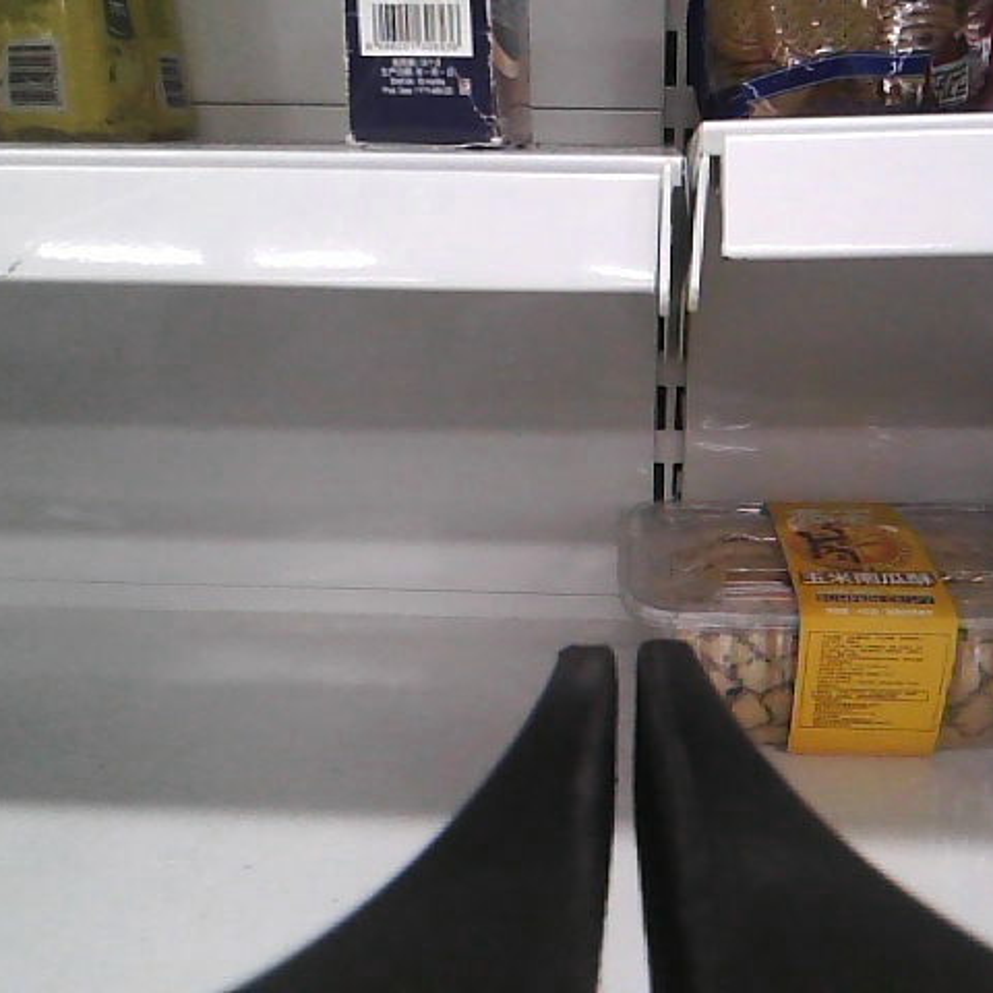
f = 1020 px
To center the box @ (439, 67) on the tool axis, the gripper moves 4.9 cm left and 7.3 cm up.
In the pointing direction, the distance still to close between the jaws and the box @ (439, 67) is 21.1 cm.
